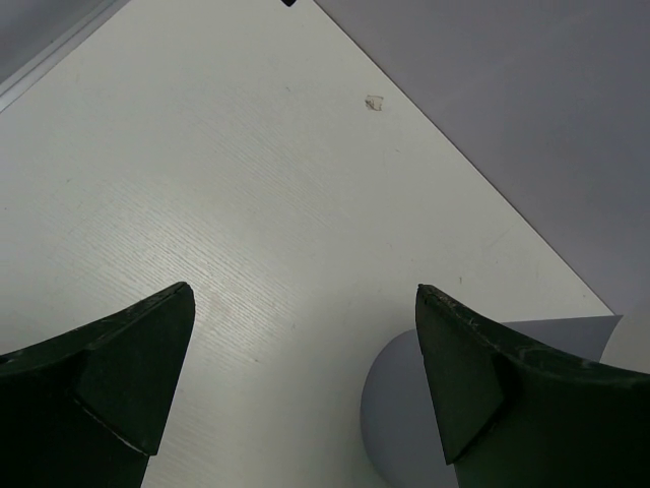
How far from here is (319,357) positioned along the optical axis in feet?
1.405

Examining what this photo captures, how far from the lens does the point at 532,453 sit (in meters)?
0.068

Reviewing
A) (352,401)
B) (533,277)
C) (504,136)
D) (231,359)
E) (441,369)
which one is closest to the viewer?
(441,369)

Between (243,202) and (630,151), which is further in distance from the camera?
(630,151)

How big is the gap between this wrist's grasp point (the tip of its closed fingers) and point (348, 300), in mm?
313

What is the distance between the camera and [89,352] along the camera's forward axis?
8.4 cm

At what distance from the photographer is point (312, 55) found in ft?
1.588

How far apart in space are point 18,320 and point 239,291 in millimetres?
180

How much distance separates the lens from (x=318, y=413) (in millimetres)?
418

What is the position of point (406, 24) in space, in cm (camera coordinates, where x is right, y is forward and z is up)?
(10.6, 46.8, 26.4)

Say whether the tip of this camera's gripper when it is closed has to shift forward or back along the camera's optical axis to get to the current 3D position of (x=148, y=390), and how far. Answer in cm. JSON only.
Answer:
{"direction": "back", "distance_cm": 3.8}

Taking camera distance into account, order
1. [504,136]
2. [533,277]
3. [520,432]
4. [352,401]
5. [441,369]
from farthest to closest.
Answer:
[533,277], [504,136], [352,401], [441,369], [520,432]

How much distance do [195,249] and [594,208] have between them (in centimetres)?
54.0

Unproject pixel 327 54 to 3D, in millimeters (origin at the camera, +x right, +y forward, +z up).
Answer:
(13, 495, 241)

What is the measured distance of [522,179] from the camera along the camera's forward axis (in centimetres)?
57.3

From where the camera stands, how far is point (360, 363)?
0.451m

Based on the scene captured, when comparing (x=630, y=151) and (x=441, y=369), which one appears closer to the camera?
(x=441, y=369)

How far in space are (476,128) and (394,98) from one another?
12.0cm

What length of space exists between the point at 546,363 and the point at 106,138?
390 mm

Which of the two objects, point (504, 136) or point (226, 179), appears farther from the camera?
point (504, 136)

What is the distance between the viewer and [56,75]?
1.144 feet

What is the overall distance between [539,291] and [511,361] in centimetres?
64.1

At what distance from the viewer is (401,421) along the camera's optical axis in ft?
1.233

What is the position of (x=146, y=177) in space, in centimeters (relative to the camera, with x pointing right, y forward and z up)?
(-16.0, 37.2, 6.6)

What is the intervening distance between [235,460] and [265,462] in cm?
3.1

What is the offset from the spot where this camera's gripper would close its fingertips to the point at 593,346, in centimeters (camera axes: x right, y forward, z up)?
(18.6, 10.8, -4.7)

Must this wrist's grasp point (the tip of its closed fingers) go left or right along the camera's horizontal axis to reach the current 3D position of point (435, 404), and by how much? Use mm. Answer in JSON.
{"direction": "right", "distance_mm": 42}
